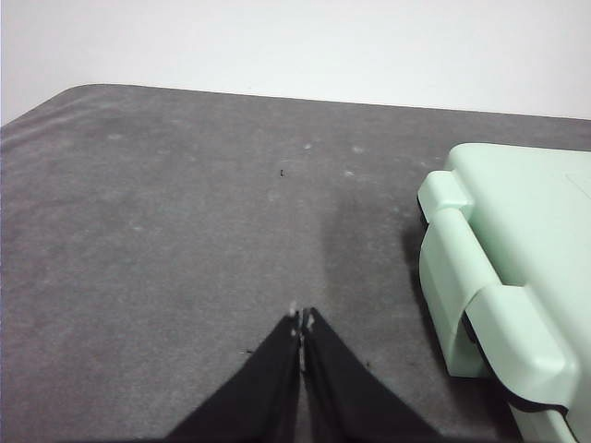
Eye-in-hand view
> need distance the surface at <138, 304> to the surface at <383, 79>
54.2 centimetres.
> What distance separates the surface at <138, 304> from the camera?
28.1 centimetres.
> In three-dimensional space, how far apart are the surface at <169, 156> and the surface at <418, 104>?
42.7 centimetres.
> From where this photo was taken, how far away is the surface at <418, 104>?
69.8 centimetres.
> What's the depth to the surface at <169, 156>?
47.2 centimetres.
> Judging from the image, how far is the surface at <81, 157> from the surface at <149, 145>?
7.3 centimetres.
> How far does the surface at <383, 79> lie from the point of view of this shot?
67.5 centimetres.
